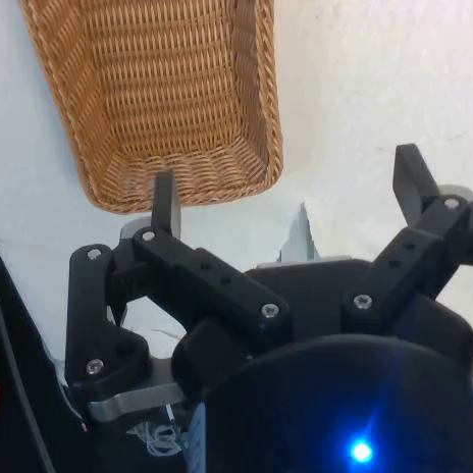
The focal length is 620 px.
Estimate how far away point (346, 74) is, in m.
0.581
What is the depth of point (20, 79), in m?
0.589
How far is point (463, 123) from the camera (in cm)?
61.8
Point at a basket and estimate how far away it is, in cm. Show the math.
Pixel: (163, 84)
Edges: (58, 107), (275, 94)
Size in pixels = sqrt((275 - 58)**2 + (107 - 94)**2) = 217 px
Actual size ~ 18.6 cm
Distance = focal length * actual size / size in pixels = 620 * 18.6 / 217 = 53.1 cm
